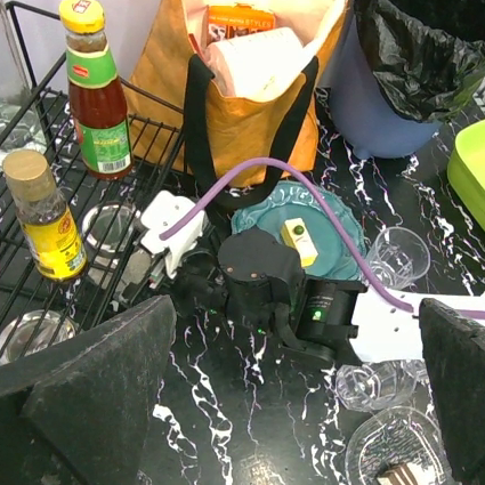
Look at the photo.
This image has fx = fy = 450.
Tell me how far into the scene the bag near 227,129 sits, measured from the camera. Measure in centimetres. Round it.
51
I need to center on the red sauce bottle near 98,106. Shift left or right?
left
How far laterally do the gripper fingers have to travel to be aligned with the bag near 227,129 in centimetres? Round it. Positive means right.
-8
How far must the jaws travel forward to reach the level of the red sauce bottle near 98,106 in centimetres? Round it.
28
